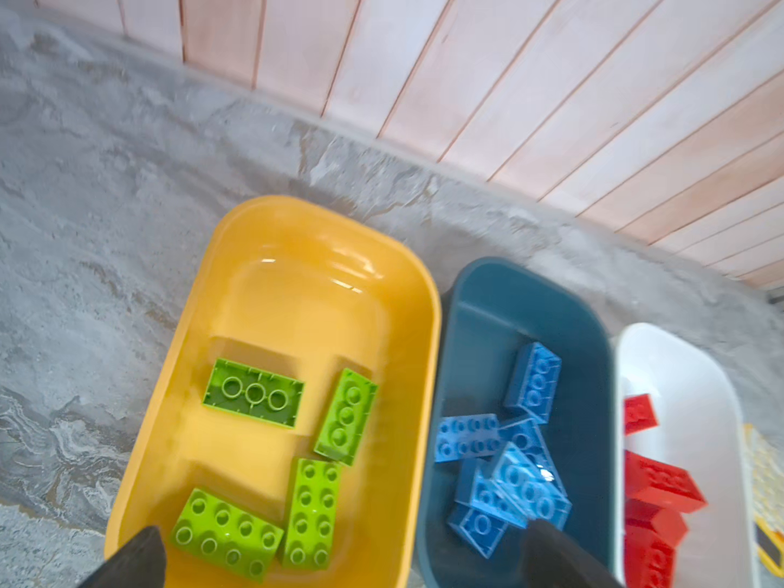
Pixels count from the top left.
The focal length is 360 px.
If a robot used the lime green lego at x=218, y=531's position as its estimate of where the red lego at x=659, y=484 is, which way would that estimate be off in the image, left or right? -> left
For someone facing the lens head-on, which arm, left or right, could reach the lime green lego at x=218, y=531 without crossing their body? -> right
